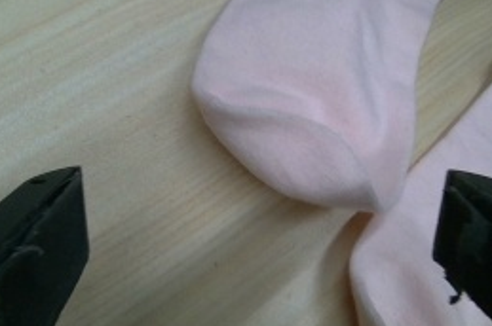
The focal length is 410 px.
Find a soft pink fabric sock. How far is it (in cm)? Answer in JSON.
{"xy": [306, 67], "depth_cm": 14.4}
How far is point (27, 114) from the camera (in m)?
0.121
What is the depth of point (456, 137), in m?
0.156
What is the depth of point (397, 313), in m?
0.128
